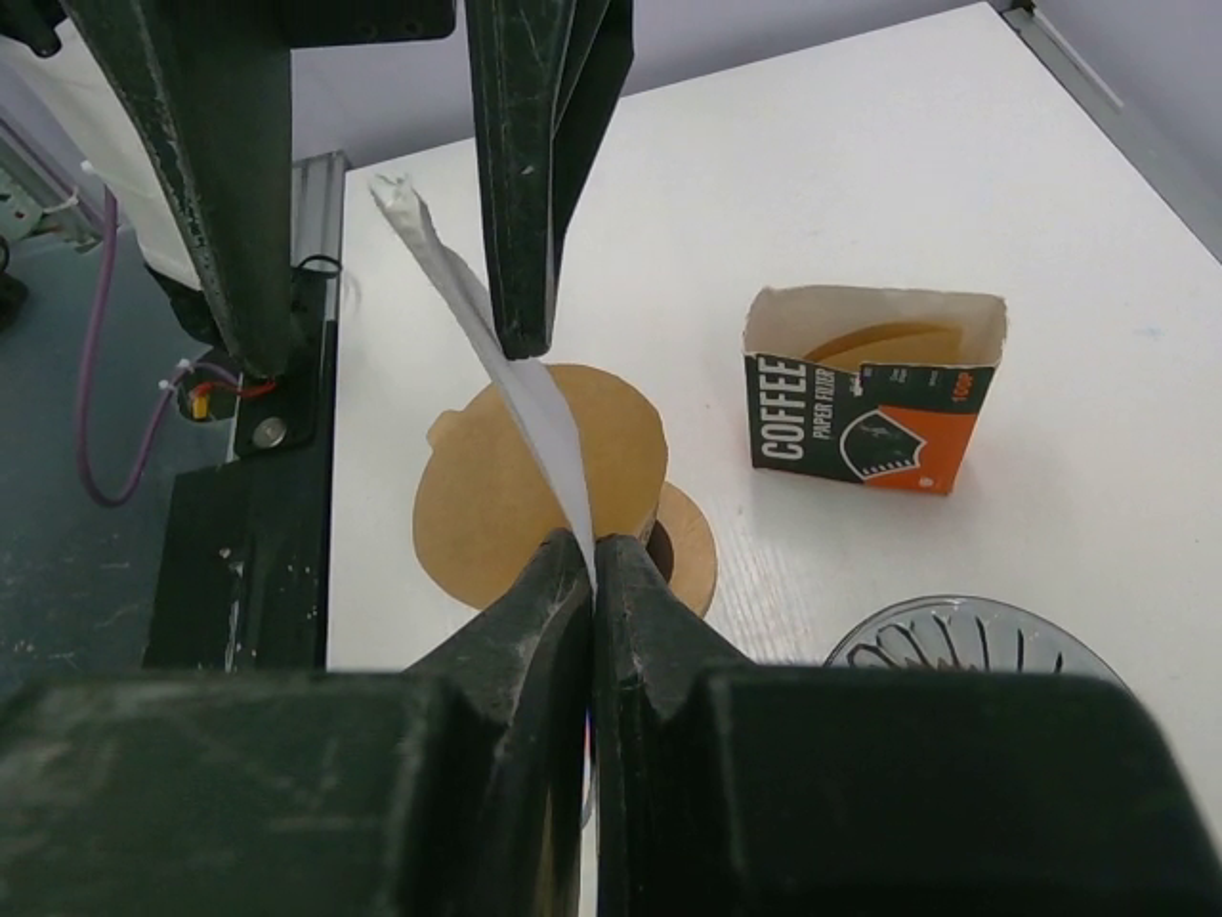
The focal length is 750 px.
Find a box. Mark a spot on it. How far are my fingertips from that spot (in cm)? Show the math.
Where the fingertips would meet: pixel (593, 546), depth ≈ 14.9 cm
Box: pixel (888, 421), depth ≈ 44.4 cm
Forward = object depth - fingertip depth = 44.4 - 14.9 = 29.5 cm
Right of the fingertips ≈ 17.0 cm
Down from the fingertips ≈ -3.7 cm
Straight-line distance = sqrt(forward^2 + right^2 + down^2) = sqrt(29.5^2 + 17.0^2 + (-3.7)^2) = 34.2 cm
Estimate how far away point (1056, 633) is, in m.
0.254
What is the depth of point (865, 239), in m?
0.628
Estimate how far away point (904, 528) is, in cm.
49.0
